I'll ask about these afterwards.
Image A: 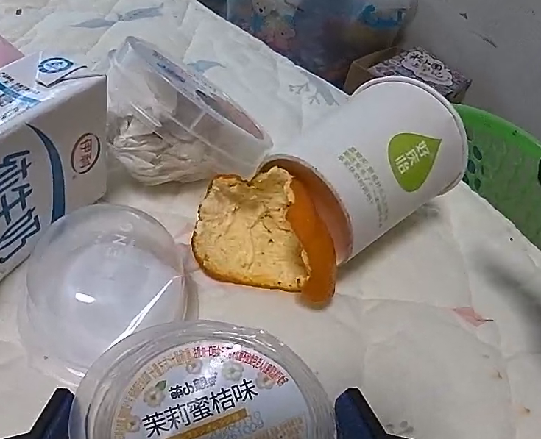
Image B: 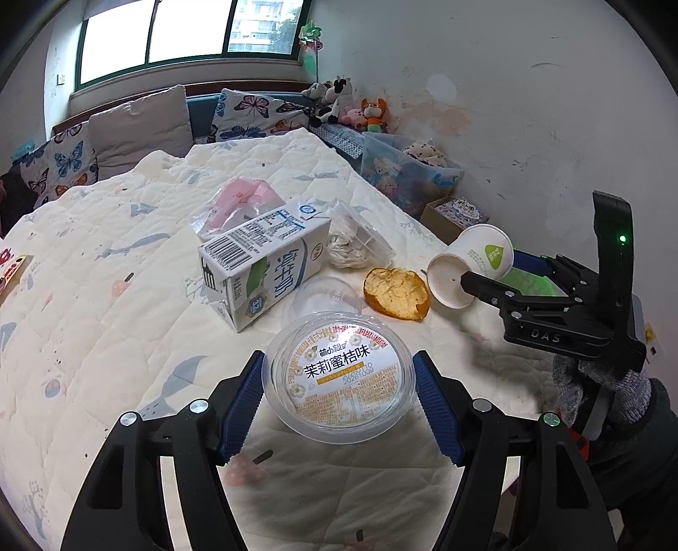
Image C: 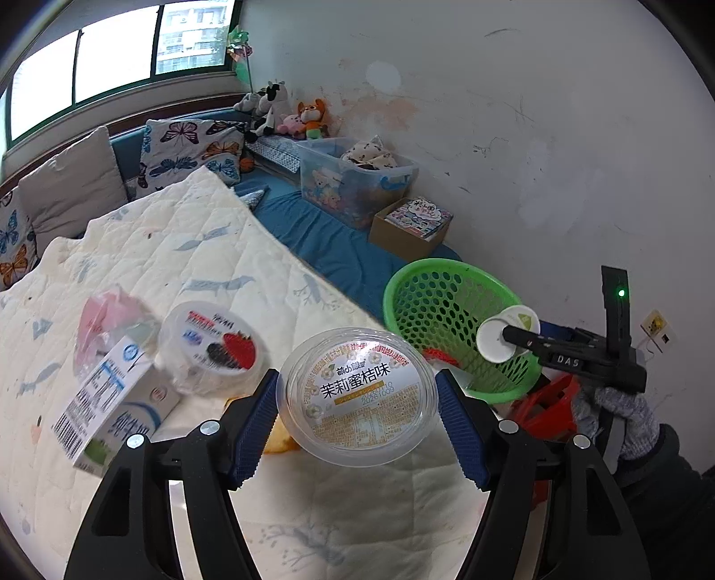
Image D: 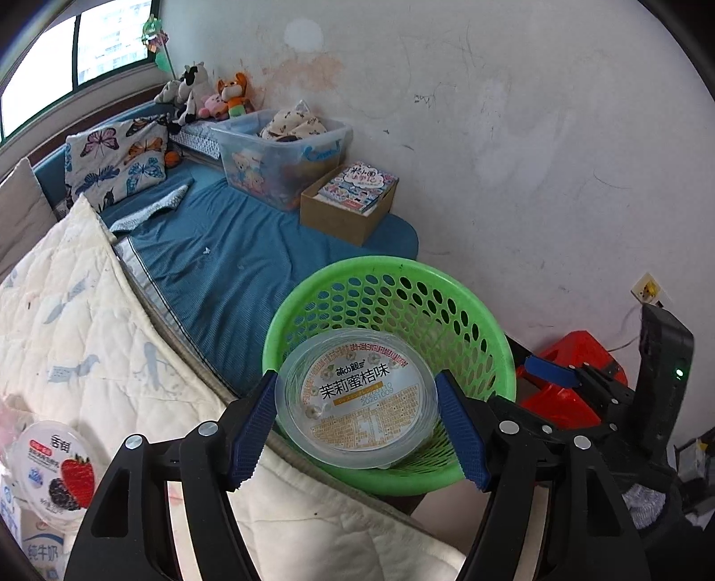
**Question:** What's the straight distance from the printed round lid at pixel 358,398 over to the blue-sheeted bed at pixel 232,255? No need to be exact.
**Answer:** 68 cm

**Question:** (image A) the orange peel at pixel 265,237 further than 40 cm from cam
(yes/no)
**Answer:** No

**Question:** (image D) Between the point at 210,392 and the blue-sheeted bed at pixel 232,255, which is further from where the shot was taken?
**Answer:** The blue-sheeted bed at pixel 232,255

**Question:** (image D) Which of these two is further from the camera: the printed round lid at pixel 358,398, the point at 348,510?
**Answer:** The point at 348,510

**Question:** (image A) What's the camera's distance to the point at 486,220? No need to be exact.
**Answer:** 26 cm

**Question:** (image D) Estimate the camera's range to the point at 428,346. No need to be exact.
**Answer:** 40 cm

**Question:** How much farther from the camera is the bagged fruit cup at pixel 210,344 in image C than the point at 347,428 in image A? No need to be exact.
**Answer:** 9 cm

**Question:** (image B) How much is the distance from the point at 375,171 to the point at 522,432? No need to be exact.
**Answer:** 120 cm

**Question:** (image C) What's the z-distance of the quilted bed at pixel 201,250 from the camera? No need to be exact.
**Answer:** 33 cm

